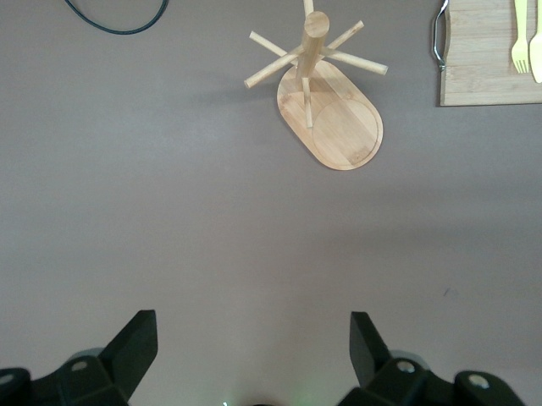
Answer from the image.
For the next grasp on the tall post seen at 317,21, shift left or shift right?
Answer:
Right
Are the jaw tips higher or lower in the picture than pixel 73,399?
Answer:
Higher
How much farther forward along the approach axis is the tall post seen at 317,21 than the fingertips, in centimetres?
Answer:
16.4 cm
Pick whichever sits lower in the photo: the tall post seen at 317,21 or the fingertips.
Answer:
The fingertips
